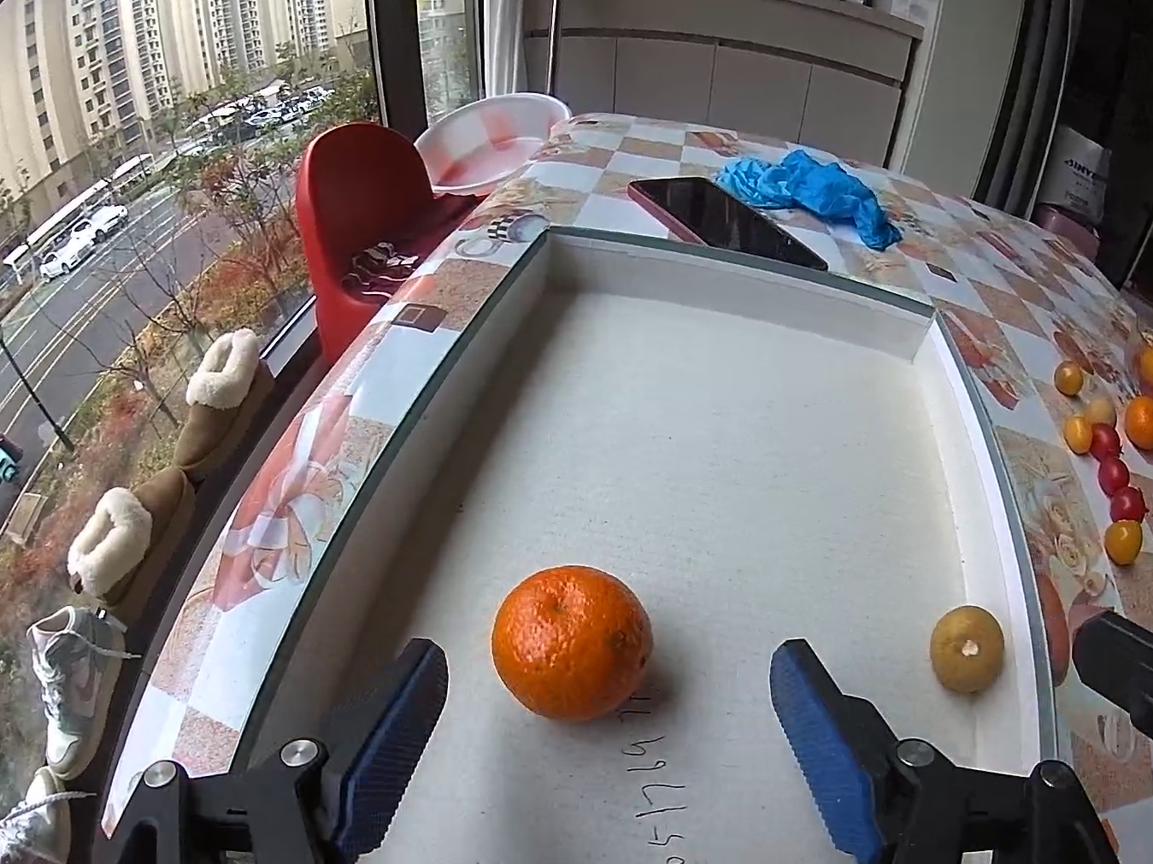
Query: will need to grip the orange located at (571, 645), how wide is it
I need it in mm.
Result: Roughly 38mm.
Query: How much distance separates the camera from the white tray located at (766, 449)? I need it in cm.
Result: Roughly 19.9cm.
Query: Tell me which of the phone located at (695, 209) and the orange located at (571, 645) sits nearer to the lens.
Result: The orange.
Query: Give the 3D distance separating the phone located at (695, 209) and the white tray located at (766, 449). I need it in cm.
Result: Roughly 22.9cm.
